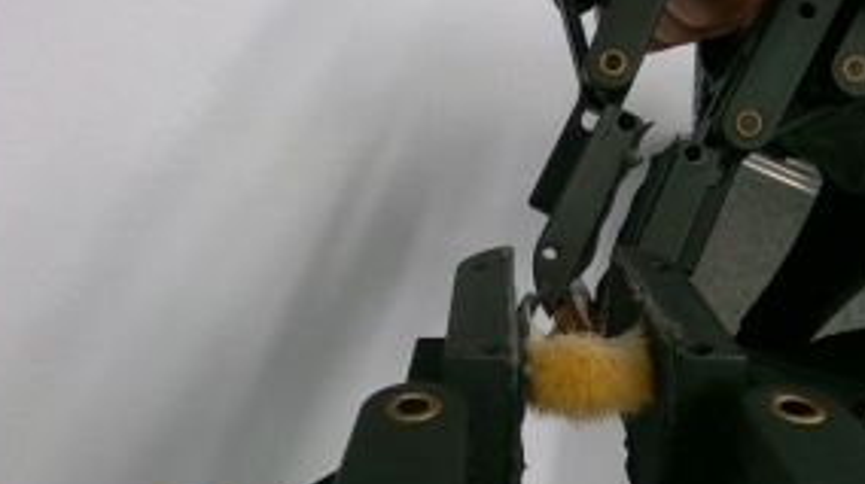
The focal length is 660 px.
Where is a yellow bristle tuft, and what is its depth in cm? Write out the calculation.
Pixel: (592, 369)
Opposite edges: (588, 334), (591, 419)
Size in pixels = sqrt((591 - 588)^2 + (419 - 334)^2) = 85 px
Actual size: about 1.1 cm
Depth = focal length * actual size / size in pixels = 660 * 1.1 / 85 = 8.5 cm
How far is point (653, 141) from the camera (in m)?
0.358
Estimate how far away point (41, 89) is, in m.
0.257
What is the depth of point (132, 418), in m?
0.206
